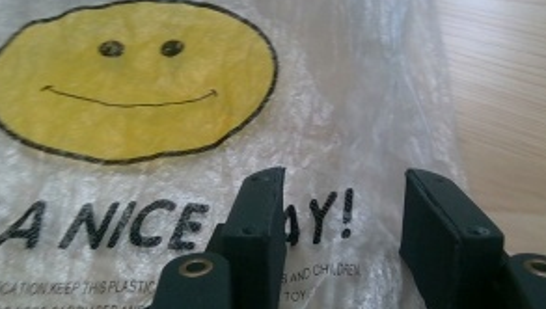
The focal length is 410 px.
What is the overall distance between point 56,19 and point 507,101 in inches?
6.64

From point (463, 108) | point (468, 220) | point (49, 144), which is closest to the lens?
point (468, 220)

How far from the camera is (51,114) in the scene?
12.4 cm

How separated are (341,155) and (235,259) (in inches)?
1.94

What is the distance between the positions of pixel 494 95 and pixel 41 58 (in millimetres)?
156

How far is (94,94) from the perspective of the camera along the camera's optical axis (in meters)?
0.131

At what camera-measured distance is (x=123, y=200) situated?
102 mm

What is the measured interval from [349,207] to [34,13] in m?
0.144

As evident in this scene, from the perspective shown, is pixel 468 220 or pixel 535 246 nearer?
pixel 468 220

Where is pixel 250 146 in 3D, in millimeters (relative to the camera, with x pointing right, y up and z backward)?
(-6, 2, -114)

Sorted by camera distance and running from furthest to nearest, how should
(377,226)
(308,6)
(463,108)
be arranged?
(308,6)
(463,108)
(377,226)

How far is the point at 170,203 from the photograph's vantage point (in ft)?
0.329

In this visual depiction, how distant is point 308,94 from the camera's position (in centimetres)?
13.0

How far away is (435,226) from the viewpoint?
0.074m

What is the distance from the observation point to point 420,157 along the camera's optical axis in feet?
0.393

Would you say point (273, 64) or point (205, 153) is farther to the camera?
point (273, 64)

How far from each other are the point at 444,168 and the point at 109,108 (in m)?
0.103

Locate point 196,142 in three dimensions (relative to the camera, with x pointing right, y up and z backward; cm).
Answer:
(-2.1, 0.3, -11.5)

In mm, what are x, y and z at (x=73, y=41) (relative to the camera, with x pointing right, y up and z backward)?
(-70, 40, -152)

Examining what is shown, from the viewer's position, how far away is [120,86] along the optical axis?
134 millimetres

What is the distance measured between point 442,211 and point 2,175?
10.4 cm

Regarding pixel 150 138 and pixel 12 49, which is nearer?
pixel 150 138

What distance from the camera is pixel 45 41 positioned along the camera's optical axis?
0.152 m
